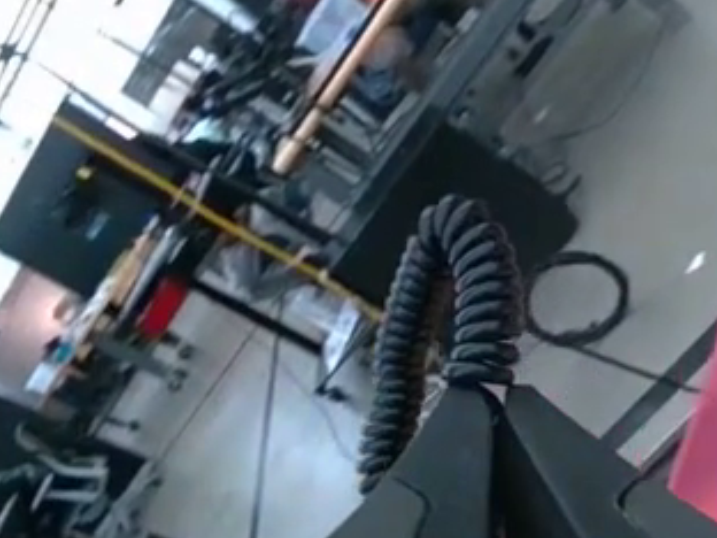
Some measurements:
Q: Calculate the distance from point [628, 244] to point [237, 164]. In metres, please. Digits only.
A: 1.57
Q: Work out how far point [628, 244] is from the camera's viewpoint. In metres, please. Digits only.
A: 1.99
Q: Can you tell how far point [580, 256] is from the camera? In metres, please. Digits only.
A: 2.08
Q: Can you estimate how far point [617, 164] is from point [63, 196]? In metres, please. Digits only.
A: 1.90
Q: Would you say point [237, 164] sits under 1.3 metres away from the camera? Yes or no?
A: no
Q: does point [63, 196] exceed 1 metre in distance from the camera
Yes or no?
A: yes
Q: Of the two, point [552, 102] and point [194, 435], which is closest to the camera?
A: point [552, 102]
